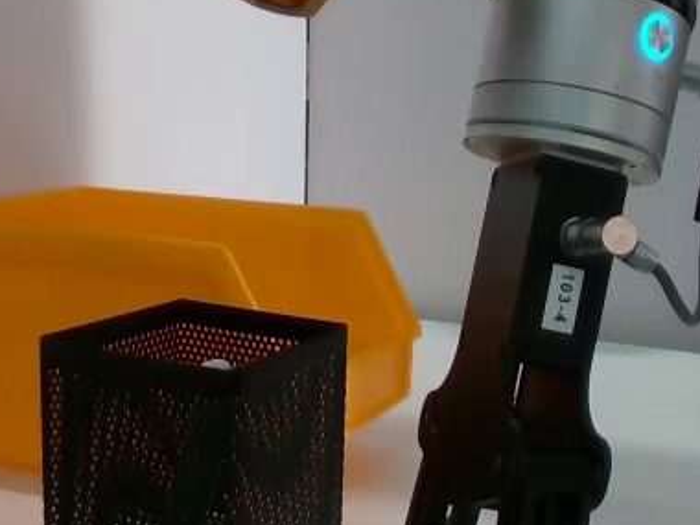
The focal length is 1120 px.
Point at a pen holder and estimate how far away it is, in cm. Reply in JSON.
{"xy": [194, 524], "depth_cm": 33.4}
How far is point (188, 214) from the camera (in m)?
0.61
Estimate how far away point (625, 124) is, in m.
0.30
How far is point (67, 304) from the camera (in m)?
0.50
